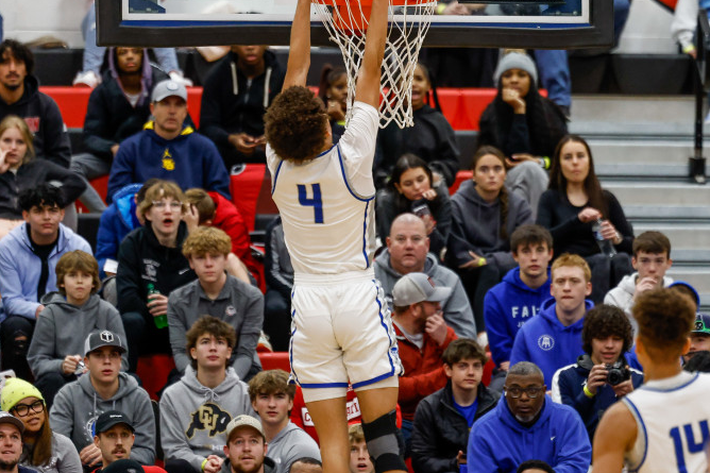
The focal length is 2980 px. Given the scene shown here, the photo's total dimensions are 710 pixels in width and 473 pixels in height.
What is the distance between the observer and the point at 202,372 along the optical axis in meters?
18.1

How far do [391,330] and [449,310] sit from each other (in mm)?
6663

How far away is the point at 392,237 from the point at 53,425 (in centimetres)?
297

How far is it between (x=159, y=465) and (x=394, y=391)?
555cm

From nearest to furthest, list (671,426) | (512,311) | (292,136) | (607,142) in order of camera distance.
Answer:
(671,426)
(292,136)
(512,311)
(607,142)

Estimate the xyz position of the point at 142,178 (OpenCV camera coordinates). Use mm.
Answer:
(-1583, -436, 22227)

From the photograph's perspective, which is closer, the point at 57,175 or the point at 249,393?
the point at 249,393

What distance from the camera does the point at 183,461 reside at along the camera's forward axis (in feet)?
58.0

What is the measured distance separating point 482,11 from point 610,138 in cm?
1058

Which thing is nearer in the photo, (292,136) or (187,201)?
(292,136)

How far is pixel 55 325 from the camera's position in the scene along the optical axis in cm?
1884

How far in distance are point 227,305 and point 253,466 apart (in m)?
2.64

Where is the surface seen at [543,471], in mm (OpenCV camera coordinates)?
(1025, 1276, 16160)

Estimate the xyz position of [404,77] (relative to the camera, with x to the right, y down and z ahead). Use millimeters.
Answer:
(255, -824, 15381)

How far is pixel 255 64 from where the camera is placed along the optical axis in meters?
23.6

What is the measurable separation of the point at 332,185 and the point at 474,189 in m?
8.85

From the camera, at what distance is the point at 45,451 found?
55.7ft

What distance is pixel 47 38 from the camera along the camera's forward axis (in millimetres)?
27865

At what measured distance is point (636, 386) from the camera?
59.0 feet

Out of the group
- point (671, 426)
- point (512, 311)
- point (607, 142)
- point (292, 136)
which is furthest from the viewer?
point (607, 142)

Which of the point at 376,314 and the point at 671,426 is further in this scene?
the point at 376,314

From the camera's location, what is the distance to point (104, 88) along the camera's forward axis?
24.0 meters

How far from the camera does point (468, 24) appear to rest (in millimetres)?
15273
